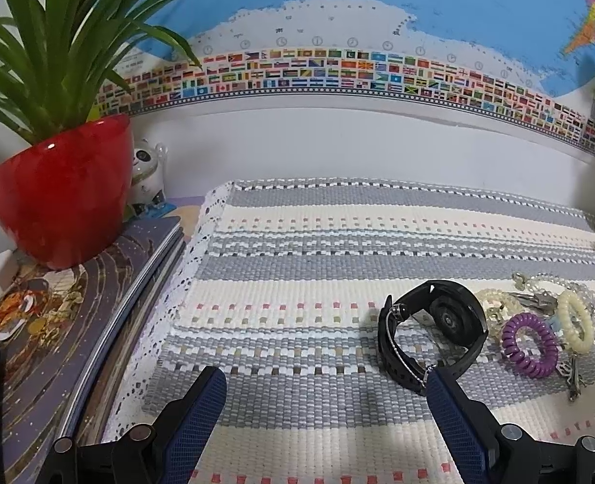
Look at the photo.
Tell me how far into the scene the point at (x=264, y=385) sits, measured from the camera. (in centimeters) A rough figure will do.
~16cm
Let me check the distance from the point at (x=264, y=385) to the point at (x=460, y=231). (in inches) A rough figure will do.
~10in
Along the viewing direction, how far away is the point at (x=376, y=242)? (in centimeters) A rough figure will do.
~28cm
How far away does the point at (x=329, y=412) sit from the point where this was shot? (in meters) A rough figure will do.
~0.14m
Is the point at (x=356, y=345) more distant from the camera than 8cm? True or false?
true
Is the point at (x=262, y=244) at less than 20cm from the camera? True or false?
false
